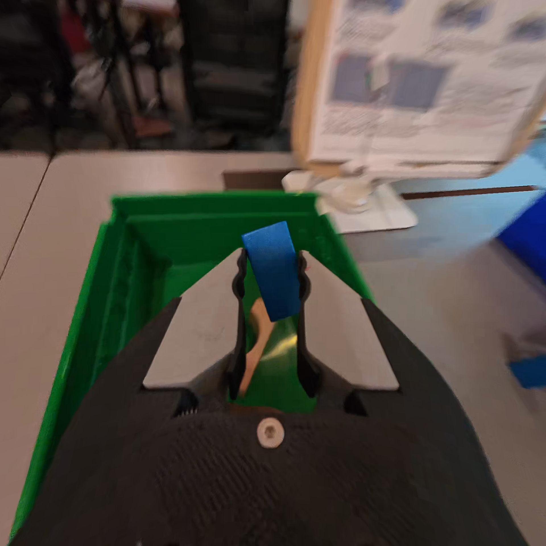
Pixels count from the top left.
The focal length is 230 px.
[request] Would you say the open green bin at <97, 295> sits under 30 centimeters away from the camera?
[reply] Yes.
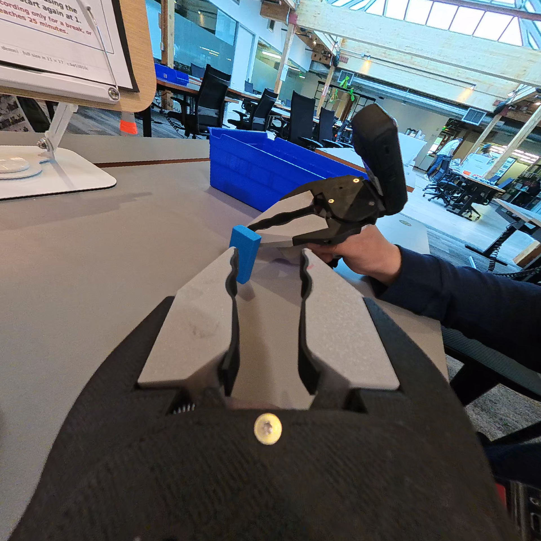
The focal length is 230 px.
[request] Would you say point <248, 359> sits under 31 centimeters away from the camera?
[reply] Yes.
